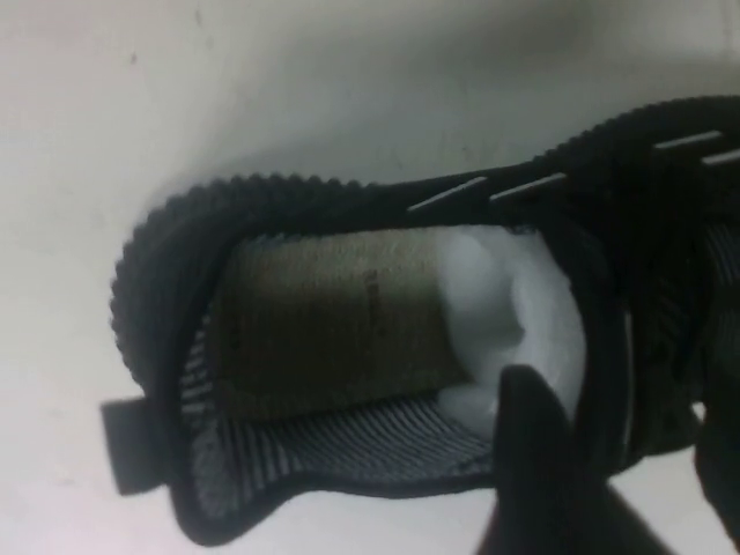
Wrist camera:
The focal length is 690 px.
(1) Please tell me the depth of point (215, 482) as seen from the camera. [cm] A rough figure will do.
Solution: 17 centimeters.
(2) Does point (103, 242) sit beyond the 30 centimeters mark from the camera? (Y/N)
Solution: N.
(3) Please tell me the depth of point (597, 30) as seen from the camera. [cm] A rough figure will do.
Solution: 24 centimeters.
